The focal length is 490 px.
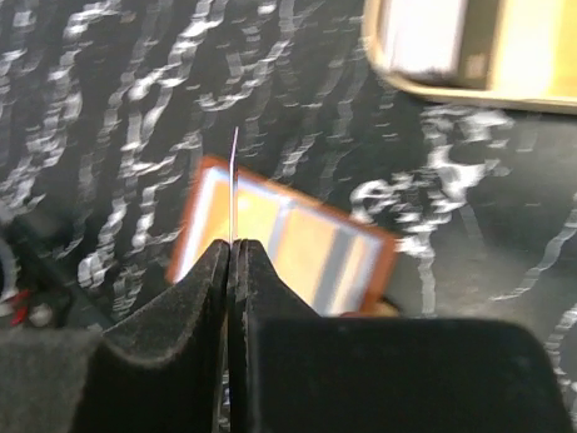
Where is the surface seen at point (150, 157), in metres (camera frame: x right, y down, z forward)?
(-0.114, -0.049, 0.398)

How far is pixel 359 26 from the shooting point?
0.306m

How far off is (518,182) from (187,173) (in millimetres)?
231

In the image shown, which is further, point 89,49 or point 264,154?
point 89,49

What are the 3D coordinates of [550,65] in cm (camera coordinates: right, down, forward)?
(13.3, -7.7, 25.3)

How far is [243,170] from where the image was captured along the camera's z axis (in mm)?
350

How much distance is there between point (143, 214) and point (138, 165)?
1.63 inches

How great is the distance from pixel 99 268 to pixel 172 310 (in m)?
0.381

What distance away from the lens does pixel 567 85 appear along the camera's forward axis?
25.0 centimetres

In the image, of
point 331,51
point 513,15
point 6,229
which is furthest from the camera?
point 6,229

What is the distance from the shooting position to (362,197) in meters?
0.311

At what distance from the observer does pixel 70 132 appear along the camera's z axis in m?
0.448

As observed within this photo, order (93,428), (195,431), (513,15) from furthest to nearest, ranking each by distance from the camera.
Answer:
(513,15) → (195,431) → (93,428)

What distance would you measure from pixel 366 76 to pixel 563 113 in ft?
0.363

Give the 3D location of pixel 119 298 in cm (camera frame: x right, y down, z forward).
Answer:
(-14.8, 7.1, 42.5)

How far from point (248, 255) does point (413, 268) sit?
195 millimetres

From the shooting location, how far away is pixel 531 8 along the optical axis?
10.06 inches

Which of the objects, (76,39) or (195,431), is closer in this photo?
(195,431)

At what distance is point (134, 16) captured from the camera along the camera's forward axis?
40.1 cm

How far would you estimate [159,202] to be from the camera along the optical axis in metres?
0.396

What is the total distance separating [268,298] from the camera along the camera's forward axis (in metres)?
0.095

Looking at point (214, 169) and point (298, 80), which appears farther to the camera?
point (214, 169)

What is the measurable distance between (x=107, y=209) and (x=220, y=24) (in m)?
0.189
